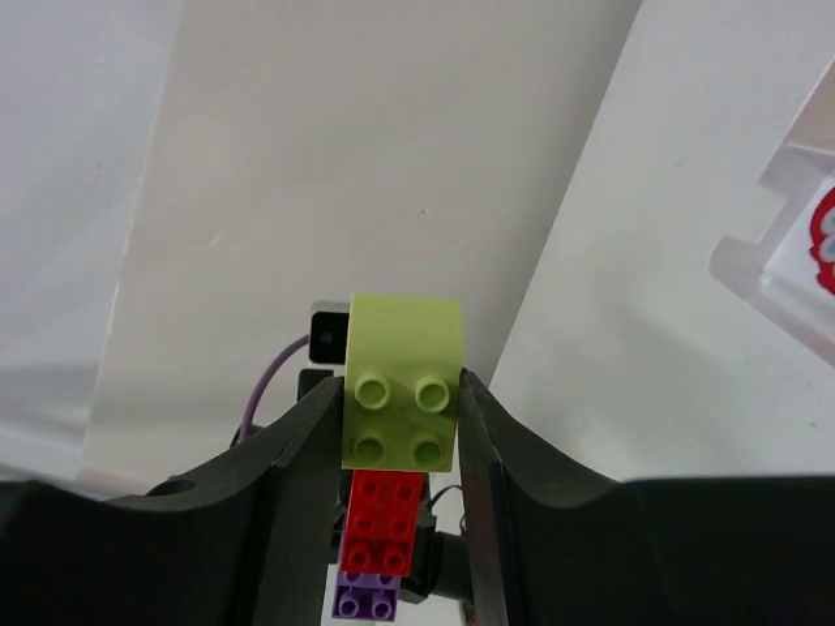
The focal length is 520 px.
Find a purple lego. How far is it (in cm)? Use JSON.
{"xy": [367, 596], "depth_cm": 24.8}
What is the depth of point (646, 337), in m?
0.409
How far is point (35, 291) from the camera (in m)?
0.774
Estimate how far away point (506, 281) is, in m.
0.784
